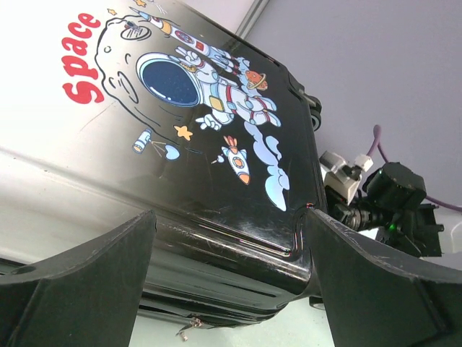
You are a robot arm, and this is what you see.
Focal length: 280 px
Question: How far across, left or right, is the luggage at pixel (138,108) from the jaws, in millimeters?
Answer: left by 89 millimeters

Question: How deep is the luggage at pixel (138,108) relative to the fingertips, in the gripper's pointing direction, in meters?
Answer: 0.131 meters

